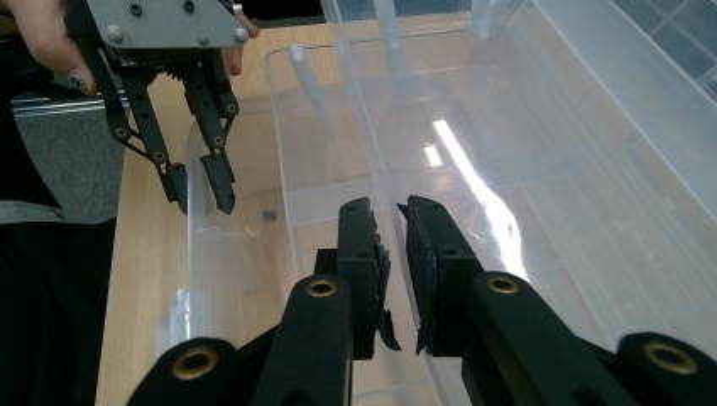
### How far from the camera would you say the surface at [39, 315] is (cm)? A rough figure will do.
The surface at [39, 315] sits about 28 cm away.

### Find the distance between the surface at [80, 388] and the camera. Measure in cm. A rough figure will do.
27 cm from the camera.

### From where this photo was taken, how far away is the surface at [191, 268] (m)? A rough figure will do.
0.19 m or so.

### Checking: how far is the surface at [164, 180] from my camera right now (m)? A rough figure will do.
Somewhere near 0.22 m.

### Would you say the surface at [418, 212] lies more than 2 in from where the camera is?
yes

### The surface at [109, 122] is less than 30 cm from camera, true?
yes

